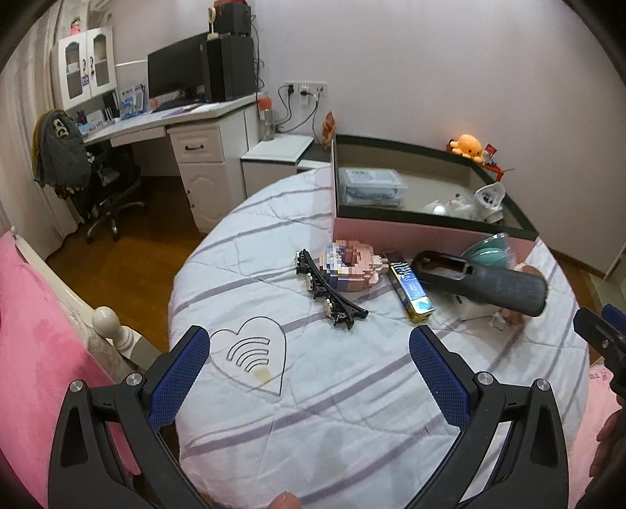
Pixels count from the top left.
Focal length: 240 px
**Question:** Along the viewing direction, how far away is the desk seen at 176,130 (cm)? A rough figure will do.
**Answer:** 90 cm

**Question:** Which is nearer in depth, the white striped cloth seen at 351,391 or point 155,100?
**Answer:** the white striped cloth seen at 351,391

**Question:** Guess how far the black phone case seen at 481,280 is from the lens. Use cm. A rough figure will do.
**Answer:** 18 cm

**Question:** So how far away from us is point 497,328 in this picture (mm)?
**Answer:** 183 mm

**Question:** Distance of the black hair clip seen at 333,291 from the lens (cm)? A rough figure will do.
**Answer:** 21 cm

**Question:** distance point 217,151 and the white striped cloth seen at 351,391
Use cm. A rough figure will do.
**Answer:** 110 cm

